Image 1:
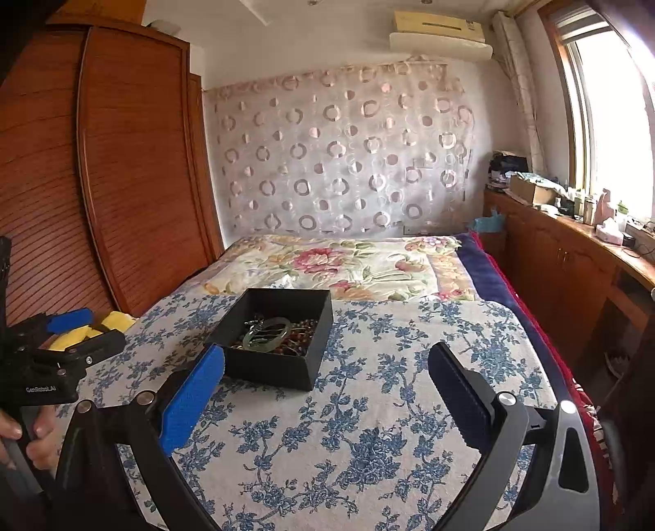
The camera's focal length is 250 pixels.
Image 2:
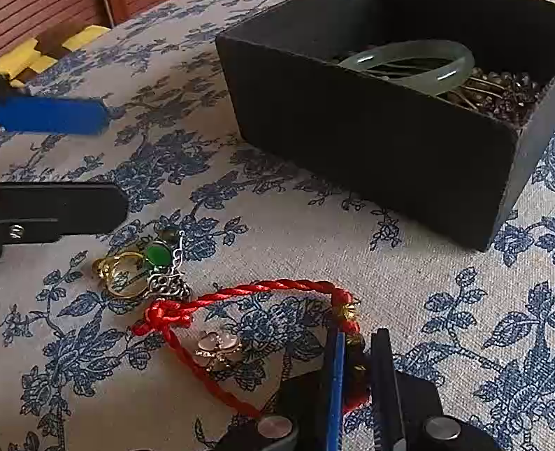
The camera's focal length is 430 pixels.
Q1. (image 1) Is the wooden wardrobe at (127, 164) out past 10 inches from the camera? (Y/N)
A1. Y

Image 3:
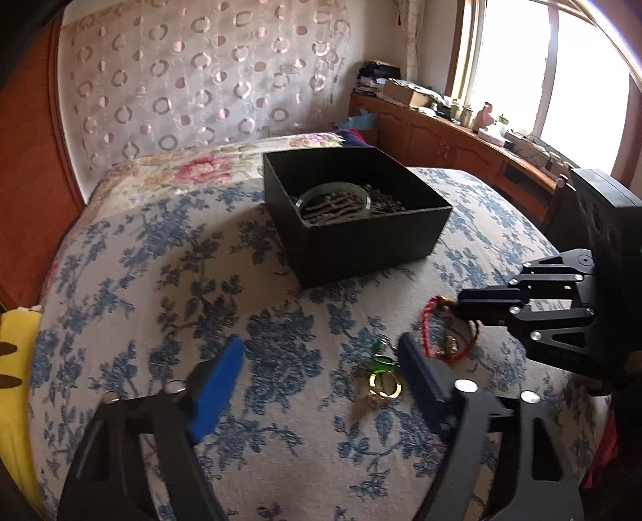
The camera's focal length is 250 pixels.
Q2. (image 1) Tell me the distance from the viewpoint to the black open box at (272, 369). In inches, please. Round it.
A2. 10

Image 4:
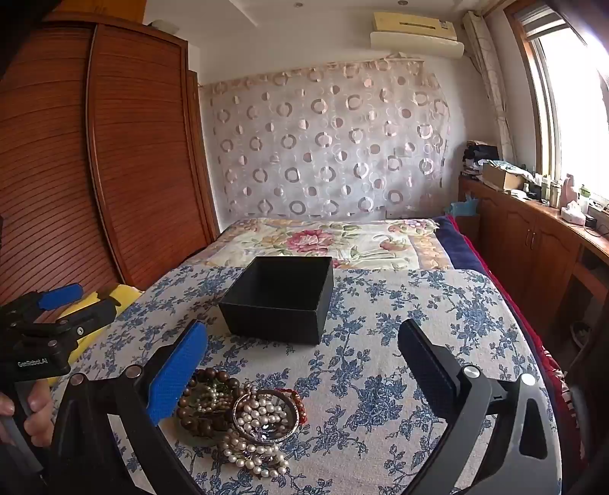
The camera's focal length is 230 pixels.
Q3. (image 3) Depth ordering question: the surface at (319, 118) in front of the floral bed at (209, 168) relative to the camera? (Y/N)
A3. N

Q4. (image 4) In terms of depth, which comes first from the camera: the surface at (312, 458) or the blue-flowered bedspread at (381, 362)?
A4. surface at (312, 458)

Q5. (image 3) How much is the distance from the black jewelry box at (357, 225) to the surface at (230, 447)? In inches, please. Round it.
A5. 6

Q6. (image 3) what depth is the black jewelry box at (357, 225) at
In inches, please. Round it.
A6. 6

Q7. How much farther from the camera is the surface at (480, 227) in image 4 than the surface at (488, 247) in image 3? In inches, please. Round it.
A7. 49

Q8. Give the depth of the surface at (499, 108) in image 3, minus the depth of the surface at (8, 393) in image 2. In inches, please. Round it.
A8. 34

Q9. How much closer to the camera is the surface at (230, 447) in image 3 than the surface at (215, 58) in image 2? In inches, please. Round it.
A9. 7

